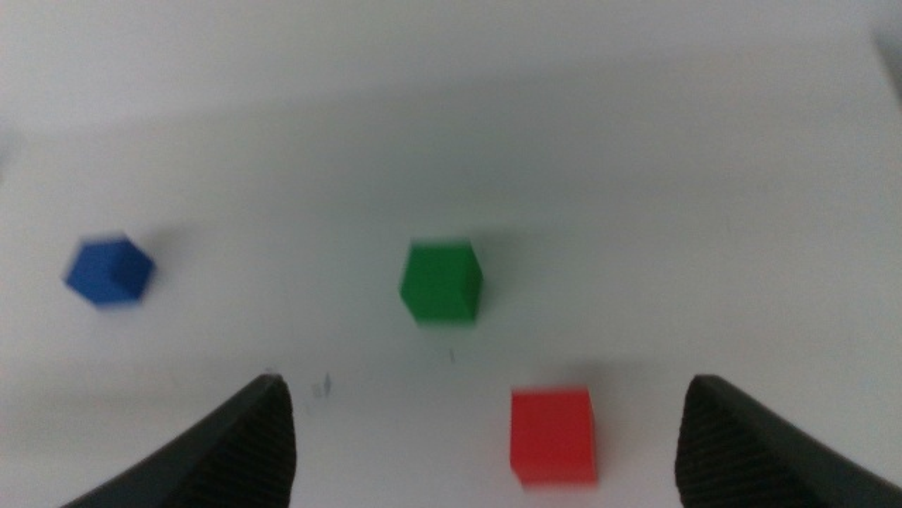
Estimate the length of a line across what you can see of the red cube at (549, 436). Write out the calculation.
Actual size ~ 5.2 cm
Edge pixels: (511, 438), (595, 435)
Size in the image = sqrt((595 - 511)**2 + (438 - 435)**2) = 84 px
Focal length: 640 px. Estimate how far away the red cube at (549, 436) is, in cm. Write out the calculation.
Depth = focal length * actual size / size in the image = 640 * 5.2 / 84 = 39.6 cm
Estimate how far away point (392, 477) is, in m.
0.461
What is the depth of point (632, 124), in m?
0.589
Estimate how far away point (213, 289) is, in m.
0.596
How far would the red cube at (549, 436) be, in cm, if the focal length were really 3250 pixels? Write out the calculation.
Depth = focal length * actual size / size in the image = 3250 * 5.2 / 84 = 201.2 cm
